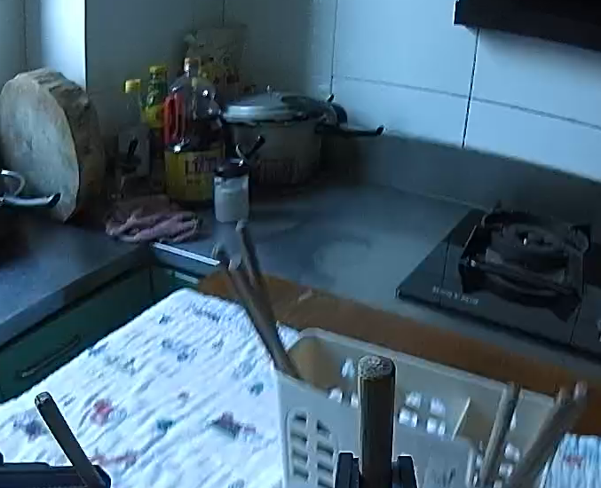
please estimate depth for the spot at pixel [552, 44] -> 0.950 metres
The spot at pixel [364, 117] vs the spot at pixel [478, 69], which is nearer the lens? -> the spot at pixel [478, 69]
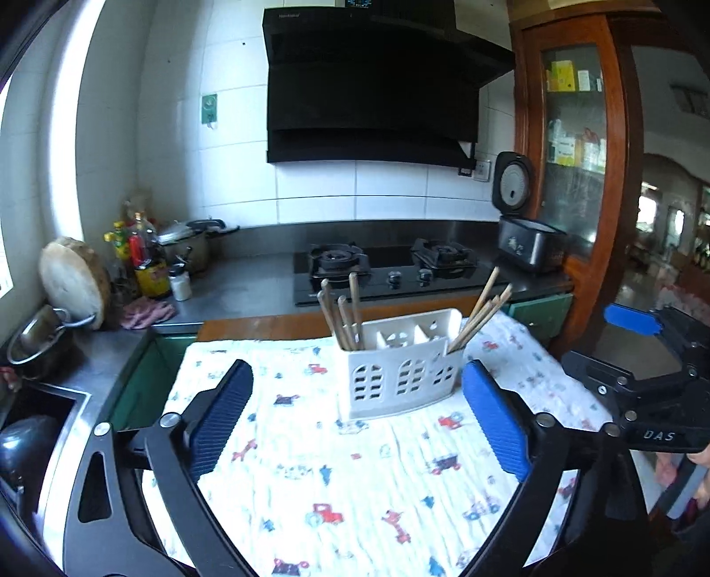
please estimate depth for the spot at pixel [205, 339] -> 0.558 metres
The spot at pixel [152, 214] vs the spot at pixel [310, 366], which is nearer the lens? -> the spot at pixel [310, 366]
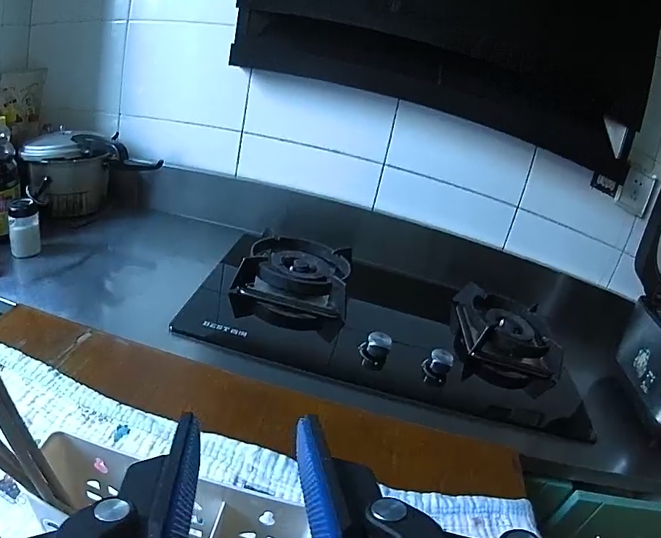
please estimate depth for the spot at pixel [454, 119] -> 0.923 metres
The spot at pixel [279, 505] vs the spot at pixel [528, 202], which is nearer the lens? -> the spot at pixel [279, 505]
